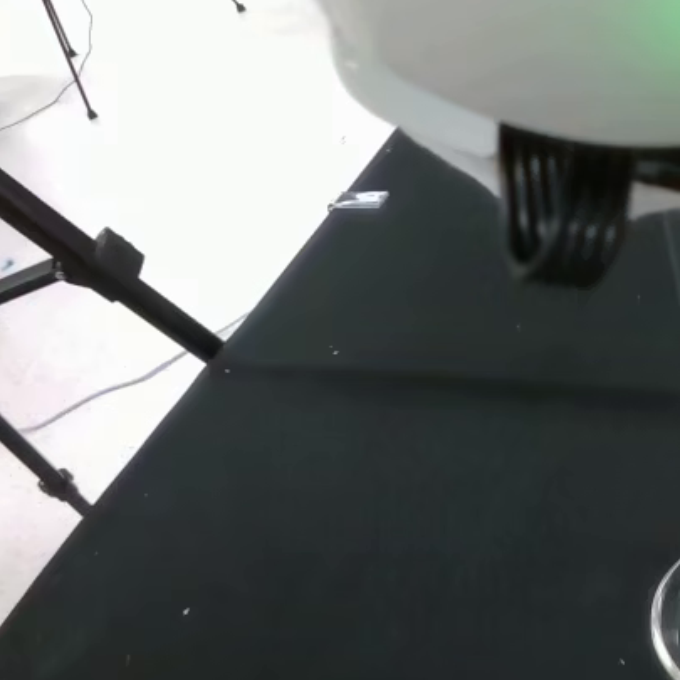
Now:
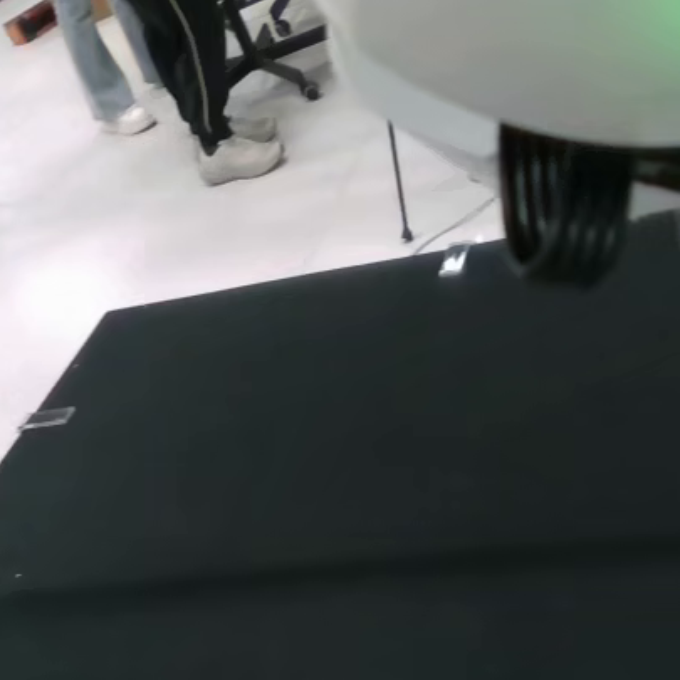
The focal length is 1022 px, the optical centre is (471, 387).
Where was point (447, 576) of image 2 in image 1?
out of view
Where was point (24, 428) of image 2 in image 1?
[335, 207]
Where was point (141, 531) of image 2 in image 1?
[471, 331]
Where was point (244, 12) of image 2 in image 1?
out of view
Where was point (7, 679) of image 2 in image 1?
[329, 458]
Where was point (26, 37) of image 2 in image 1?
out of view
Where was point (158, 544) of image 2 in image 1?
[490, 348]
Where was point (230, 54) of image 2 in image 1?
out of view
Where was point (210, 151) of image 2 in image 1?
out of view
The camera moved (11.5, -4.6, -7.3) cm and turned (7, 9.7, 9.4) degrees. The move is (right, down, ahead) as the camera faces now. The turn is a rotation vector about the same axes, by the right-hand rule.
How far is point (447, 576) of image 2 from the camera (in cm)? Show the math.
Match in image 1: out of view, so can't triangulate
Estimated depth ≈ 57.8 cm
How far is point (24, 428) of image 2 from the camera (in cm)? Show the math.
Match in image 1: (335, 207)
Lens distortion: small
Without the rotation = (335, 207) rotated by (-7, -9.7, -9.4) degrees = (138, 368)
Disparity in x = 138 - 24 = 114 px
Pixels from centre = 138 - 471 = -333 px
Depth = (focal length × move right - pixels from centre × move ahead) / disparity = (1022 × 11.5 - (-333) × (-7.3)) / 114 = (11753 - 2430.9) / 114 = 9322.1 / 114 = 81.8 cm
